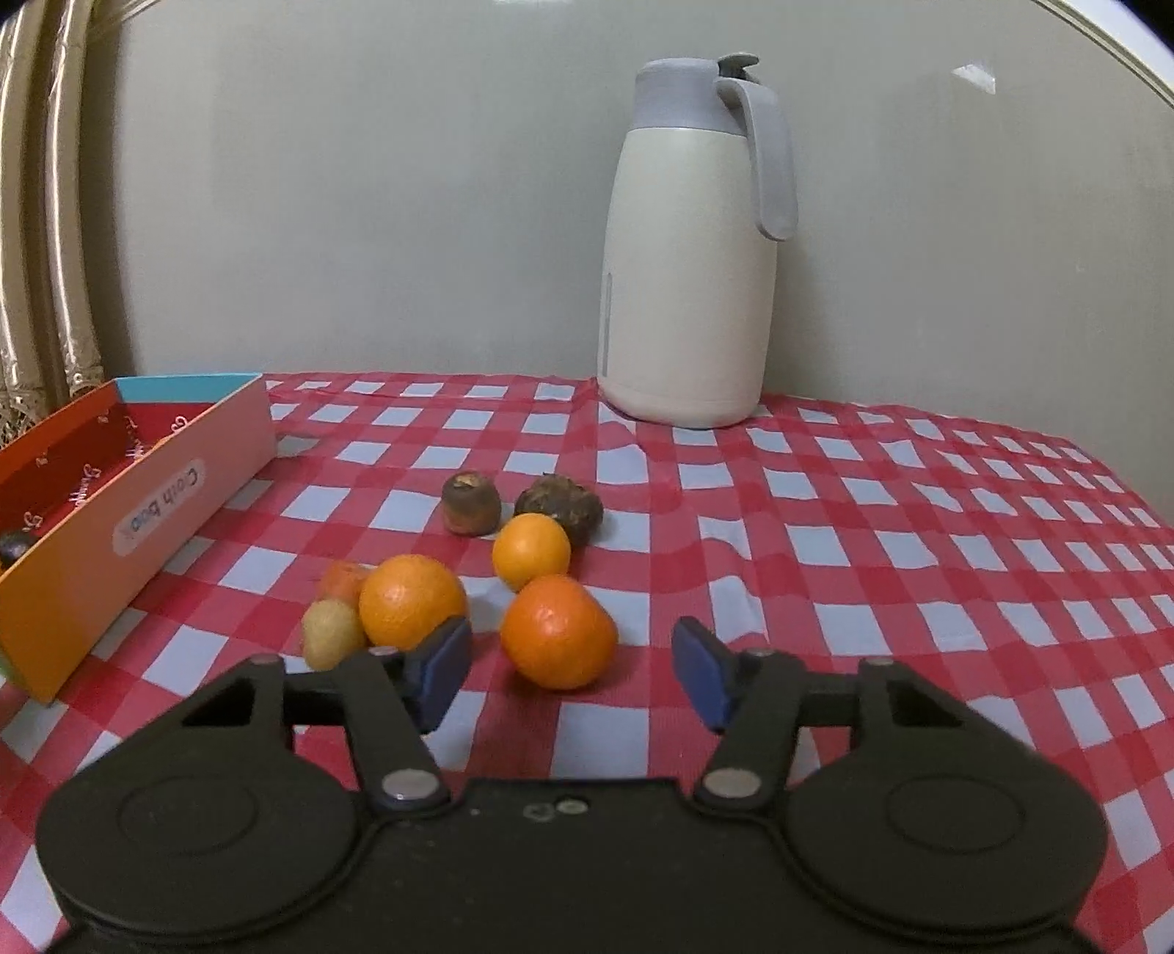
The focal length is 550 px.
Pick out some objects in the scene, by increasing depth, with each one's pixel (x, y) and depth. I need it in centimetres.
1. orange fruit: [555, 632]; 16.7 cm
2. orange fruit: [406, 597]; 17.1 cm
3. orange fruit: [343, 581]; 19.3 cm
4. orange fruit: [530, 546]; 21.2 cm
5. red checkered tablecloth: [1013, 570]; 23.5 cm
6. round brown chestnut: [580, 511]; 24.5 cm
7. round brown chestnut: [471, 503]; 25.2 cm
8. white thermos jug: [704, 194]; 29.9 cm

